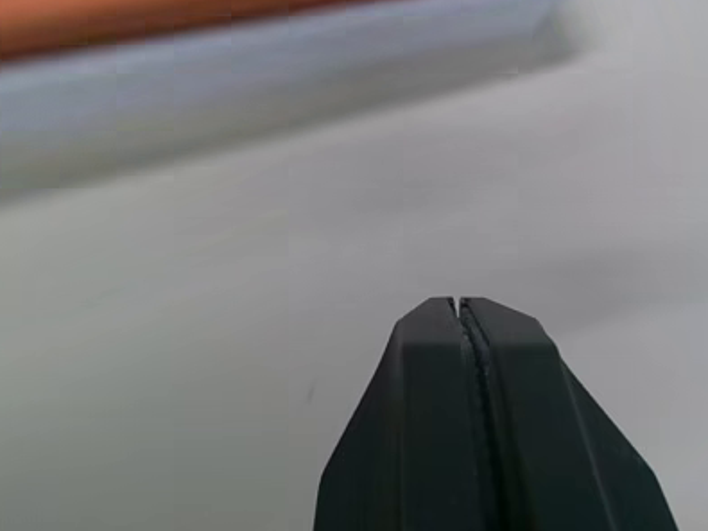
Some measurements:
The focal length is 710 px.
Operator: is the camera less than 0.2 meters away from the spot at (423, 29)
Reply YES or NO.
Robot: YES
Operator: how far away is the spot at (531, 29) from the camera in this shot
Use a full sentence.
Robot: The range from the camera to the spot at (531, 29) is 0.167 meters.
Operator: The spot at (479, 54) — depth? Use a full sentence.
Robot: The range from the camera to the spot at (479, 54) is 0.161 meters.
